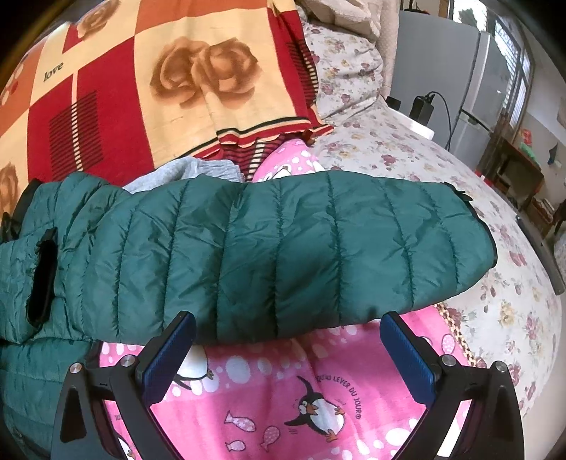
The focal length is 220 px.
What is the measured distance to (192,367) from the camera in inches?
5.92

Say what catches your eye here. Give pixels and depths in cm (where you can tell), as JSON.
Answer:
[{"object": "fridge", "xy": [460, 81]}, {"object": "pink penguin-print blanket", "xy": [283, 400], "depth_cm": 14.1}]

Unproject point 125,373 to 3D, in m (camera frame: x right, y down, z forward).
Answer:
(-0.058, 0.045, 0.055)

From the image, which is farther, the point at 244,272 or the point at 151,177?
the point at 151,177

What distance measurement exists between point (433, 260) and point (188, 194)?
21.4 centimetres

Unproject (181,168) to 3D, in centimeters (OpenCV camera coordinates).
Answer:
(-12.6, -10.0, 23.1)

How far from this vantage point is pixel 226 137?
268 millimetres

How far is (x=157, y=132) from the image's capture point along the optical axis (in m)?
0.252

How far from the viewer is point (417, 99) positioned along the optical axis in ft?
1.306

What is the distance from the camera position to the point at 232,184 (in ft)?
0.672

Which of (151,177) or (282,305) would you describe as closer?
(282,305)

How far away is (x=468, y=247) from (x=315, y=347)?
6.18 inches

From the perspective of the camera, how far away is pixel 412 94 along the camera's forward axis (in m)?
0.514

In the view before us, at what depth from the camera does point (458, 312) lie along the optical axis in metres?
0.141

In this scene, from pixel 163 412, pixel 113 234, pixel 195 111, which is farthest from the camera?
pixel 195 111

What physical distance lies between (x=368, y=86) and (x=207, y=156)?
42.6 centimetres

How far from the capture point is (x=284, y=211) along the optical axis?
0.190m

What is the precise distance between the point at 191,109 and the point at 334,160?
232 millimetres
